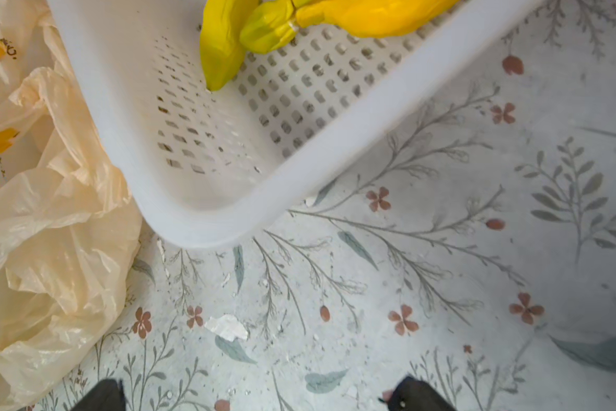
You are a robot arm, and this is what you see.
Want the yellowish plastic bag at x=7, y=225 farther from the image centre? Push it from which side, right or left?
(A) left
(B) right
(B)
If this image were displayed mirrored, would the yellowish plastic bag at x=7, y=225 show up on the left or right half?
(A) left
(B) right
(B)
